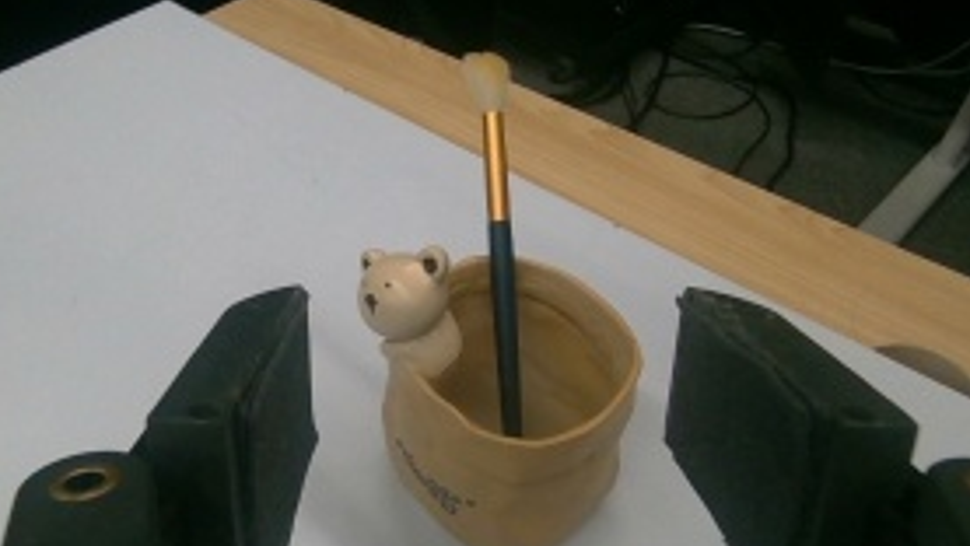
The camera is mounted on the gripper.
Longest visible extent of the bear? Roughly is fine.
36 millimetres
Does the bear measure wider than 10 millimetres across?
yep
Estimate how far the bear seen at (x=404, y=278) lies from the paintbrush seen at (x=485, y=68) in the physical scene. Roughly is fine.
79 millimetres
Compute the depth of the paintbrush in camera coordinates. Roughly is fine.
244 millimetres
